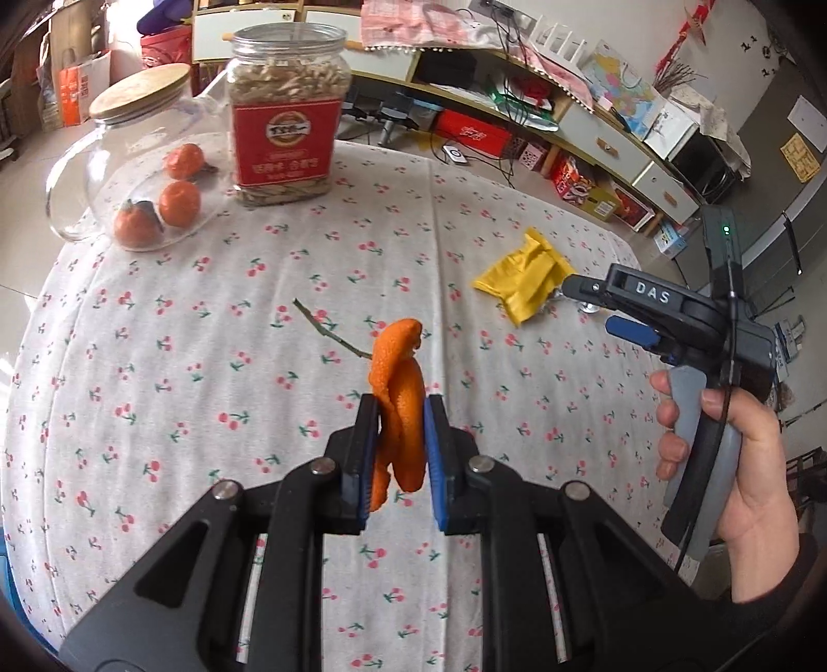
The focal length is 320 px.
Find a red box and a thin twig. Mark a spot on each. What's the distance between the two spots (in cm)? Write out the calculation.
Red box: pixel (469, 132), depth ≈ 100.0 cm
Thin twig: pixel (325, 332), depth ≈ 20.9 cm
Difference across the image ≈ 78.0 cm
Depth difference = 100.0 - 20.9 = 79.1 cm
Distance = √(difference across the image² + depth difference²) = √(78.0² + 79.1²) = 111.1 cm
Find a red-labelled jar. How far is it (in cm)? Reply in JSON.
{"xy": [288, 73], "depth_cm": 15.8}
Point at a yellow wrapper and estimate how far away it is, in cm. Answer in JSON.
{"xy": [523, 278], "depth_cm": 27.1}
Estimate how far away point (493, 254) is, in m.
0.299
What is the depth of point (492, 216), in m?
0.326
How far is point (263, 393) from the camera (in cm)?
17.8
